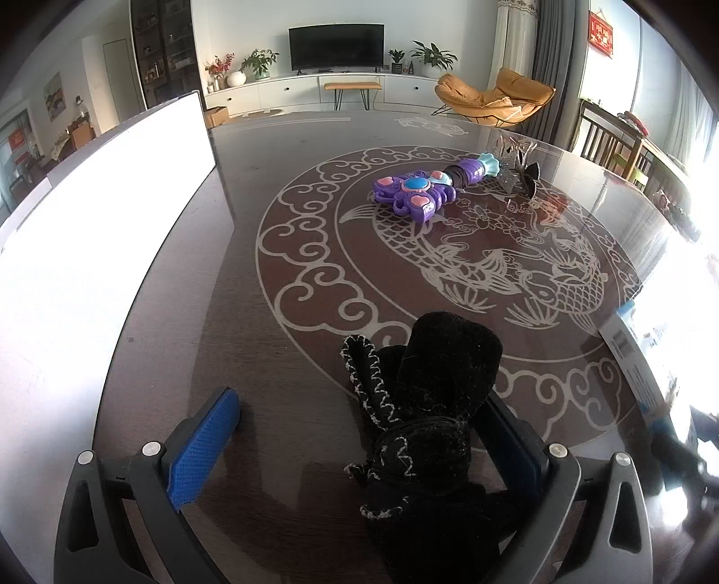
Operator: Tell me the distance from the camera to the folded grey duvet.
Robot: No folded grey duvet visible.
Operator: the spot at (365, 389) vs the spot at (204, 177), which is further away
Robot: The spot at (204, 177).
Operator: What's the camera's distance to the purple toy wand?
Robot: 182 mm.
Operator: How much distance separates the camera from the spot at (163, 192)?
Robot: 178 mm.
